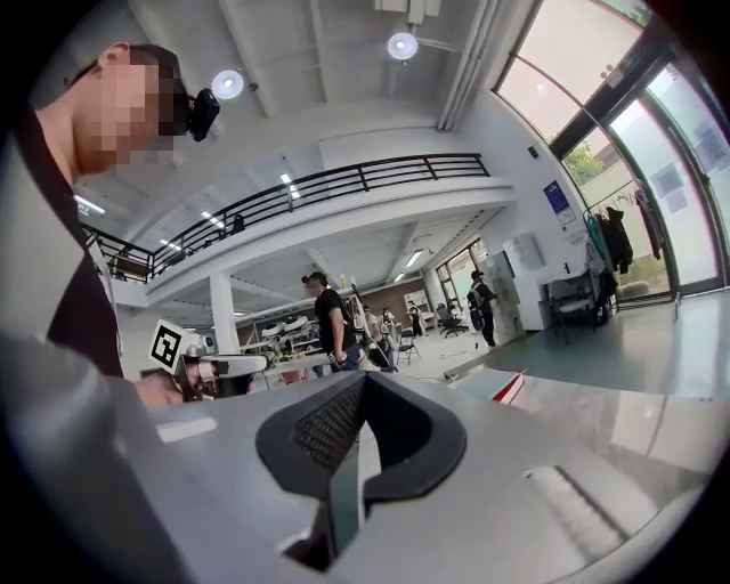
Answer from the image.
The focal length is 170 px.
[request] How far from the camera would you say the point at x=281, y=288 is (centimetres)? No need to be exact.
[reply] 454 centimetres
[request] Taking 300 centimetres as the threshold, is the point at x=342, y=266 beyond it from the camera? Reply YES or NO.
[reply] YES
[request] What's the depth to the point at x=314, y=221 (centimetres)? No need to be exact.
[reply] 228 centimetres
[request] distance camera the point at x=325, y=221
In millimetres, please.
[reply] 2290 millimetres
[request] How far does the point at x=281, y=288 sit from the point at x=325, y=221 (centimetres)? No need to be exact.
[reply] 310 centimetres
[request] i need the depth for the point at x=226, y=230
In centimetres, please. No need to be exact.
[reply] 256 centimetres
